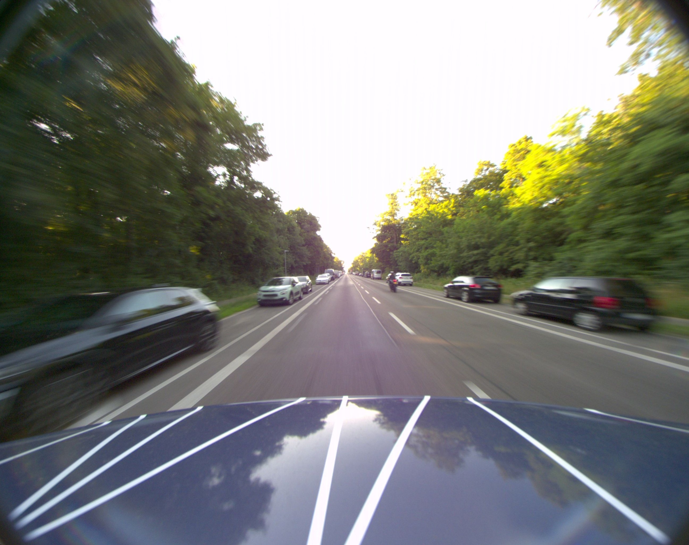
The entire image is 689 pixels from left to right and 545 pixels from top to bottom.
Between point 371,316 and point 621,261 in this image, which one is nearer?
point 371,316

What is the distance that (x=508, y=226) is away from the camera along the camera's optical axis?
21.7m

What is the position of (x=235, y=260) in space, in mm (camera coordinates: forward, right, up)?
(25752, -11695, 1546)

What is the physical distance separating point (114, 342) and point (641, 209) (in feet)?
62.5

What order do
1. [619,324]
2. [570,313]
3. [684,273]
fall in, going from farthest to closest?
[684,273]
[570,313]
[619,324]

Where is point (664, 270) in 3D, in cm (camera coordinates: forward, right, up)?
(1034, 1361, 20)

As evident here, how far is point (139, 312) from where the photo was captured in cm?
408

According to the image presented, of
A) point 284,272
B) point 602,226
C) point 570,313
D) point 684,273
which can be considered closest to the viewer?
point 570,313

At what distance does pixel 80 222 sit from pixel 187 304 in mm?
6733

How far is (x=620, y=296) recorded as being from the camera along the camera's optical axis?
241 inches

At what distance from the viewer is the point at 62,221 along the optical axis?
5.53m

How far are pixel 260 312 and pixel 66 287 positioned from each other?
6.23m

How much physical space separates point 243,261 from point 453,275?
24.3 metres

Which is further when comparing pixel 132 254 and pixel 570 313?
pixel 132 254

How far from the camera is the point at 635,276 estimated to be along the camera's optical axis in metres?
11.6

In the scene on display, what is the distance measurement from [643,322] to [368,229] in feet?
220

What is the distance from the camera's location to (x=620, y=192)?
11.4m

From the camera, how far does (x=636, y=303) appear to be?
5.92 meters

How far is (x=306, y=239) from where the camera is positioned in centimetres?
5917

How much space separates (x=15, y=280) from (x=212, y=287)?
10650 mm

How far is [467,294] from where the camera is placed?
12.3m

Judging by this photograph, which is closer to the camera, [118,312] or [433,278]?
[118,312]

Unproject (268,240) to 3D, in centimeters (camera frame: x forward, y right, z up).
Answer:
(2743, -875, 391)
